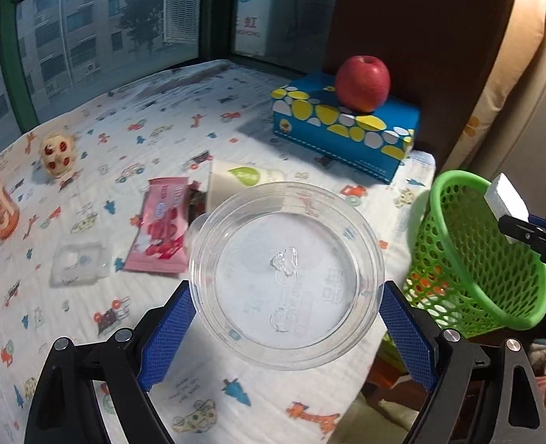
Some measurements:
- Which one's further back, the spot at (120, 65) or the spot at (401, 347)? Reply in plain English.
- The spot at (120, 65) is the farther one.
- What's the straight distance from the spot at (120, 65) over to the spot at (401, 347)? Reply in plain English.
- I'd say 78.2 cm.
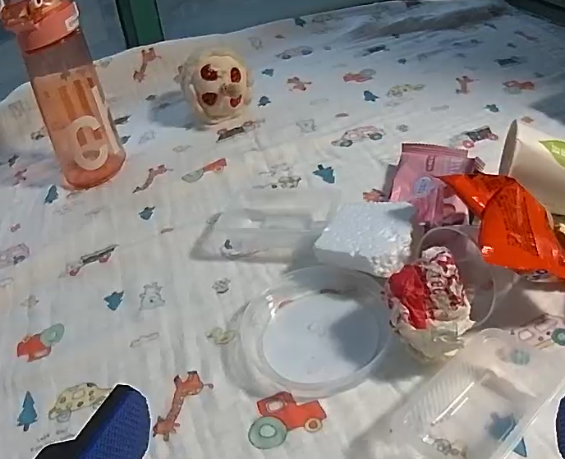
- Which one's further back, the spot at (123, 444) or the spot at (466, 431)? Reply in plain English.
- The spot at (466, 431) is the farther one.
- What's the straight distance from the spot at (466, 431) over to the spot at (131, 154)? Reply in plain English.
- I'd say 45.8 cm.
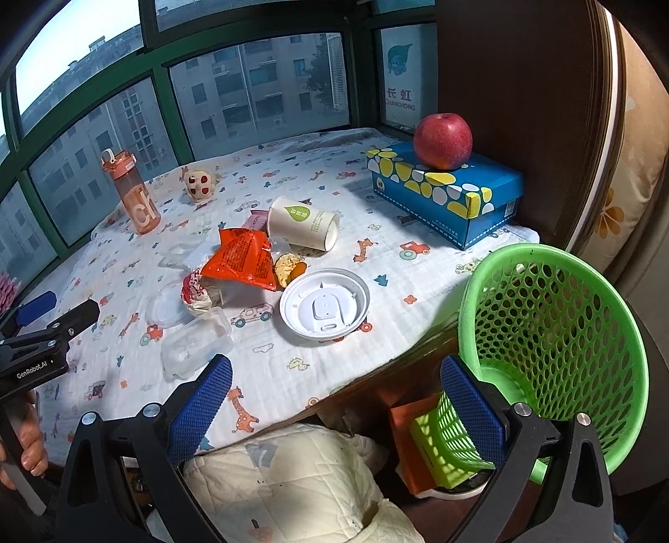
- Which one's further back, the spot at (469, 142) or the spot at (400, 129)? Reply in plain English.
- The spot at (400, 129) is the farther one.
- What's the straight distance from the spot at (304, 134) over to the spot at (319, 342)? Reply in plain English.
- I'd say 78.2 cm.
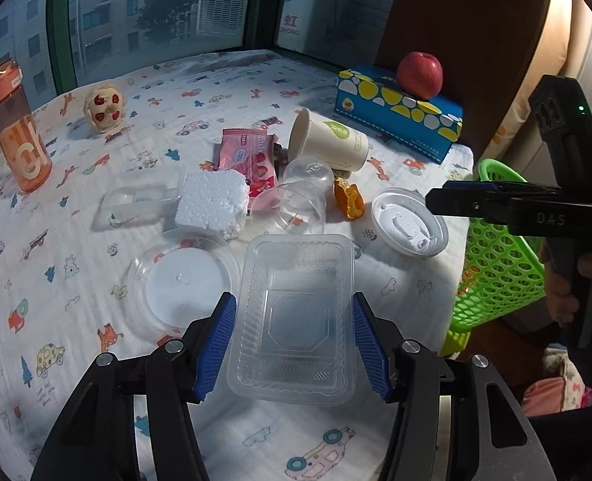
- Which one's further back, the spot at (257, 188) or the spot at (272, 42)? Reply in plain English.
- The spot at (272, 42) is the farther one.
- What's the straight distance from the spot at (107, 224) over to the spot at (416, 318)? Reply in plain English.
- I'd say 32.0 cm.
